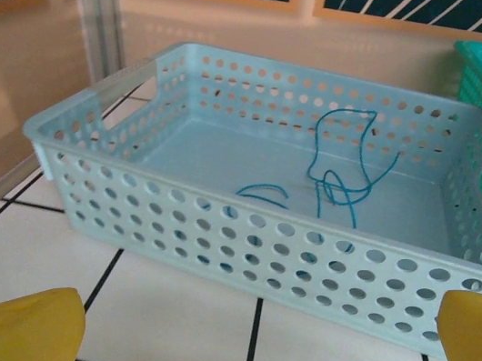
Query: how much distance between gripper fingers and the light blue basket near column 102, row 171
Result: 14.1 cm
